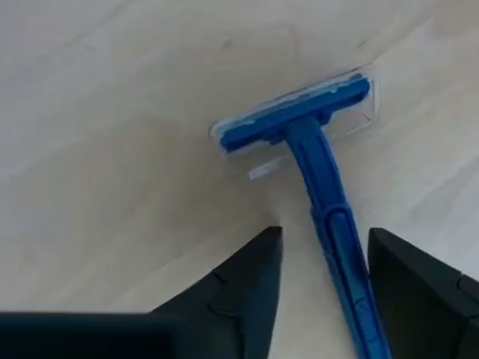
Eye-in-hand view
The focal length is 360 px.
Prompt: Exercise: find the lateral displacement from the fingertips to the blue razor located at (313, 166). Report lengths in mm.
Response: From here, 4 millimetres to the left.

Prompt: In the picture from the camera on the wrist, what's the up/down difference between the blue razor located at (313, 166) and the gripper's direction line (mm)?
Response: A correction of 27 millimetres up.

